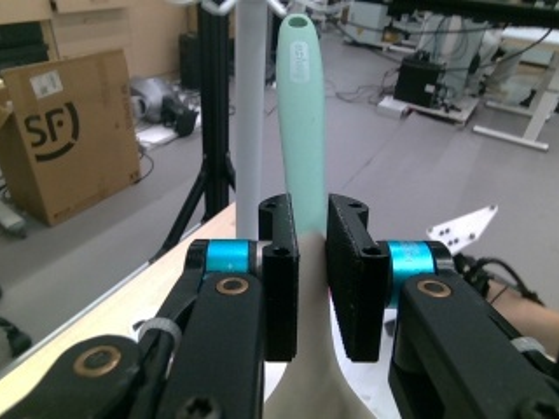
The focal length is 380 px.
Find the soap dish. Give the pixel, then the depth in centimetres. Not in the image
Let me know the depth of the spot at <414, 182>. 226 cm
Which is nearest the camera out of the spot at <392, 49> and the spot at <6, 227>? The spot at <6, 227>
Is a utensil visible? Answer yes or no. Yes
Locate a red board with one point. Red board not found
